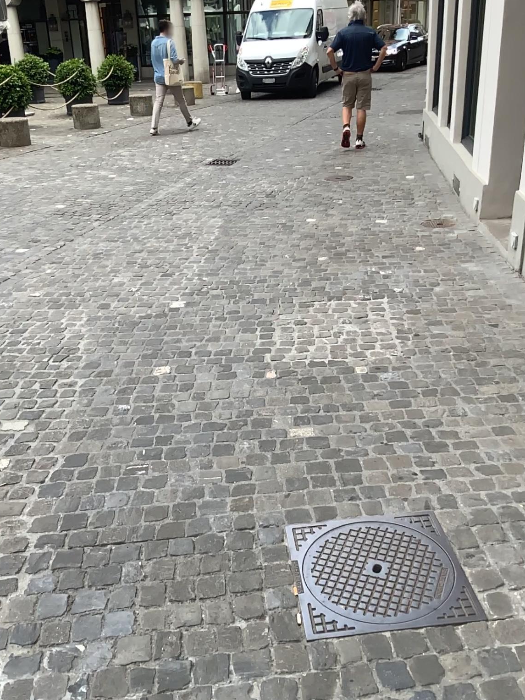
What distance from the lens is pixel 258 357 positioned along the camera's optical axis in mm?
3854

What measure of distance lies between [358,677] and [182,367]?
84.6 inches

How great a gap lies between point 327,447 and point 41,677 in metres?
1.43

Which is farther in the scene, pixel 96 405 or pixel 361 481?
pixel 96 405

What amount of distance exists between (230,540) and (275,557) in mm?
181

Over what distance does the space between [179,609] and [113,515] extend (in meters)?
0.57

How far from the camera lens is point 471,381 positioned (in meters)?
3.42

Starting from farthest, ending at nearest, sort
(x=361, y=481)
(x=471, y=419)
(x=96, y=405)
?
(x=96, y=405) → (x=471, y=419) → (x=361, y=481)

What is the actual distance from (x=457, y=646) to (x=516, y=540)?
20.3 inches

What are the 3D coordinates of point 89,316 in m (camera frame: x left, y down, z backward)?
(1.08, -0.21, -4.59)

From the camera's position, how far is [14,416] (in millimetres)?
3419

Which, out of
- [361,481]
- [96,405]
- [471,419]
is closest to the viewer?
[361,481]

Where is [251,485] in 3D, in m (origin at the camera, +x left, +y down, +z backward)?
(0.04, 0.51, -2.78)

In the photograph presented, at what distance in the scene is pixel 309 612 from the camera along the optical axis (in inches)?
83.9

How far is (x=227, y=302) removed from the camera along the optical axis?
182 inches

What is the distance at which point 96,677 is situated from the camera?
6.42 ft

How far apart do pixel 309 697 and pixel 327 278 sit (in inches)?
132

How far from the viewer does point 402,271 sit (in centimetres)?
491

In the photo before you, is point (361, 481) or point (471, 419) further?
point (471, 419)

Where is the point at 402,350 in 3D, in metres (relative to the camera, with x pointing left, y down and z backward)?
(-0.73, 0.01, -3.80)

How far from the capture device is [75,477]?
9.50ft

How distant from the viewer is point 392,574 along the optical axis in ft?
7.41
